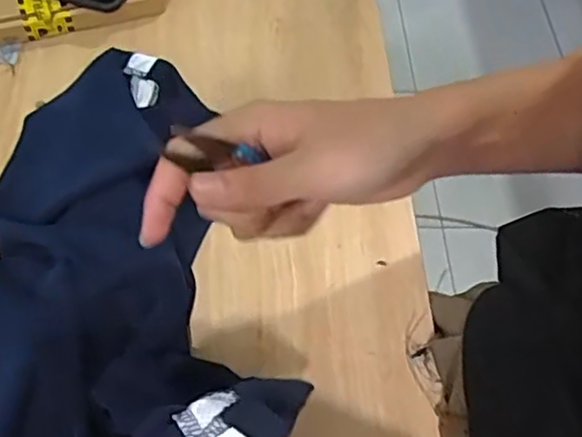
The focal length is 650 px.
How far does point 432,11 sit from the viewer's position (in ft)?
6.454

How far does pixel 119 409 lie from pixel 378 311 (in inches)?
8.52

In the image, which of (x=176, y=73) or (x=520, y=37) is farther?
(x=520, y=37)

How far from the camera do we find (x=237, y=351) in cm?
49.8

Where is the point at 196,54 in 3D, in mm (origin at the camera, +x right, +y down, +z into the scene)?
(-97, -165, 654)

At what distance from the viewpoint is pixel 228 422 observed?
10.42 inches

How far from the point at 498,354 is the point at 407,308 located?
115 millimetres

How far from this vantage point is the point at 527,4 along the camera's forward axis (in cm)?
203.5

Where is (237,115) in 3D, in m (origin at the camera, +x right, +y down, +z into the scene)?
(-0.029, -0.055, 0.350)

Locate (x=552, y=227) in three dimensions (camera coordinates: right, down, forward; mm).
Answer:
(186, 7, 501)

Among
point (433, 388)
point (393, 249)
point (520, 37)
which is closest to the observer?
point (433, 388)

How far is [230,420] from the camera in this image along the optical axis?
0.871ft

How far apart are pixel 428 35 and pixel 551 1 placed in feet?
1.298

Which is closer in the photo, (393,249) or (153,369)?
(153,369)

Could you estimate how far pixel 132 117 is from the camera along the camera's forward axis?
0.580 meters

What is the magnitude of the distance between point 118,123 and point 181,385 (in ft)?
0.809

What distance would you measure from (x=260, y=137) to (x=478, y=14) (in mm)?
1840

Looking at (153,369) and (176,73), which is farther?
(176,73)

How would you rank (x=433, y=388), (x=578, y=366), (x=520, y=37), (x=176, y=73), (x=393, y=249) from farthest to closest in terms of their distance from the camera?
(x=520, y=37) → (x=176, y=73) → (x=393, y=249) → (x=433, y=388) → (x=578, y=366)

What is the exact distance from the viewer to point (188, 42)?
2.159ft

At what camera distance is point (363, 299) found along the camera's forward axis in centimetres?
53.0

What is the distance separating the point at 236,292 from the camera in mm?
521

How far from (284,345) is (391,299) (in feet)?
0.307
